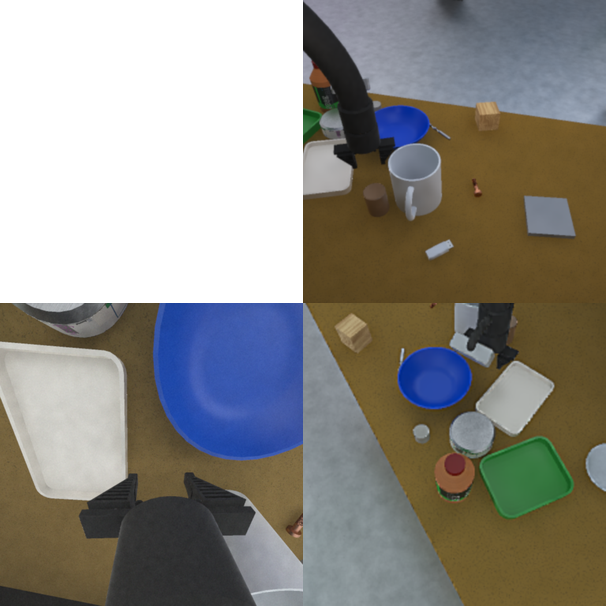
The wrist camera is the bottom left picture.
distance from camera to the bolt near 296,527 (centimeters):
19.3
camera depth of the tray near 67,416 (centimeters):
13.3
the mug near 266,563 distance from viewpoint (centimeters):
10.4
lens-to-bowl near 232,376 distance (centimeters):
11.6
the surface at 64,478 depth (from camera) (centimeters):
16.7
depth reading for the surface at 16,323 (centimeters):
10.5
